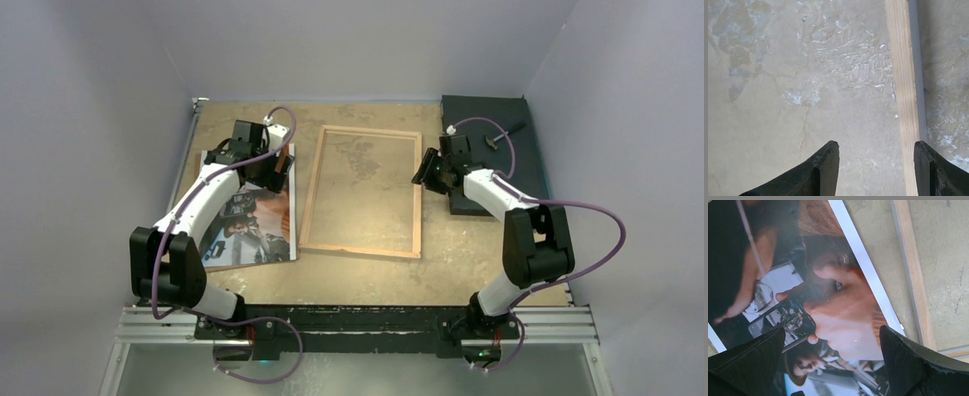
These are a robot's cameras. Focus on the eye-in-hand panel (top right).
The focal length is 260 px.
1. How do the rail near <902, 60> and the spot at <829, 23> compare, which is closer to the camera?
The rail near <902, 60>.
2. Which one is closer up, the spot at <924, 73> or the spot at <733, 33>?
The spot at <924, 73>.
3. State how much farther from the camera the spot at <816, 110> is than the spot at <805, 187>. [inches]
6.4in.
